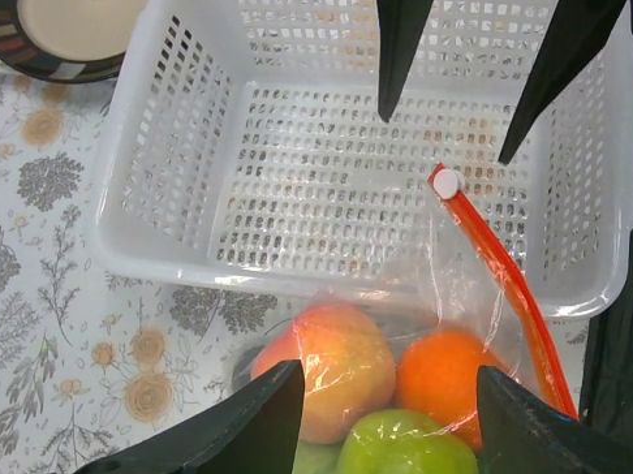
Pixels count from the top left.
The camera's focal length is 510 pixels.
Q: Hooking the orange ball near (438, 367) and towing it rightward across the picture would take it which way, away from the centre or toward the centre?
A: Away from the centre
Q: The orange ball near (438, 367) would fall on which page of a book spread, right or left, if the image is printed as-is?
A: Right
